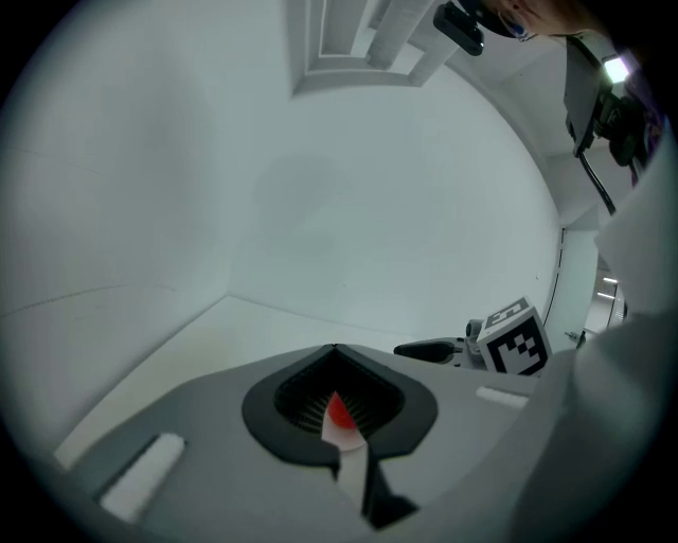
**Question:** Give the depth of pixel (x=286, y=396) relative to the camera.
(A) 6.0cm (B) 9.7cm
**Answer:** A

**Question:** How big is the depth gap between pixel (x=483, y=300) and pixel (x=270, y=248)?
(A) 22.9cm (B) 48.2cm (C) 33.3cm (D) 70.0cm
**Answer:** A

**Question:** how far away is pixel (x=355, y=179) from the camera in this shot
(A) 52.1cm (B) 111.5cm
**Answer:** A

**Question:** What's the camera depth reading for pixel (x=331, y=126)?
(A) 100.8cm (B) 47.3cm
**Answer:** B

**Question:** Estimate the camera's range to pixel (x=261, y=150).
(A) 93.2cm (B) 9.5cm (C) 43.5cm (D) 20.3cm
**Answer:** C

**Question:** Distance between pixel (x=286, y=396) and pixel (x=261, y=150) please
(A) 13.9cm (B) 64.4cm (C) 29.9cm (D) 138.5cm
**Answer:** B

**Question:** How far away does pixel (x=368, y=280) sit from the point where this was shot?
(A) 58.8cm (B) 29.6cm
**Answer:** A

